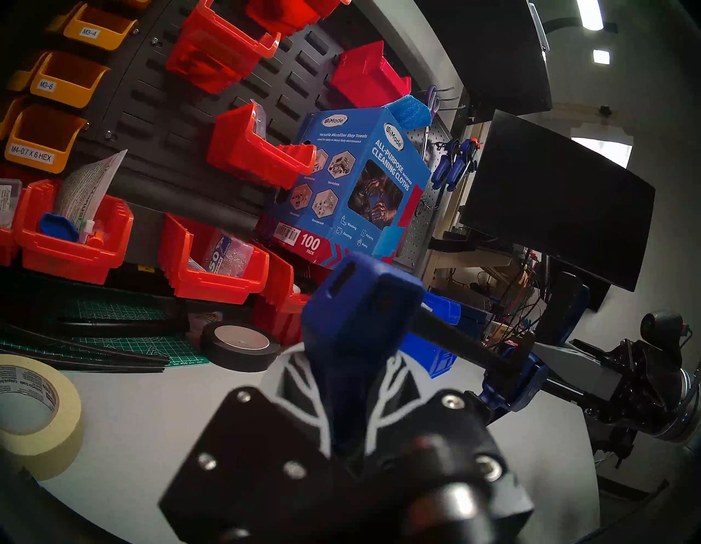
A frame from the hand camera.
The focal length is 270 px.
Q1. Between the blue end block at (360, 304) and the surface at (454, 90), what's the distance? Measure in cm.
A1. 131.1 cm

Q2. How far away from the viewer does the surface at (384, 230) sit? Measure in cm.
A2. 43.5 cm

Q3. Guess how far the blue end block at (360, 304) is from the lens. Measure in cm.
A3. 7.9 cm

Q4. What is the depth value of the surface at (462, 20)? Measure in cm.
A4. 58.8 cm

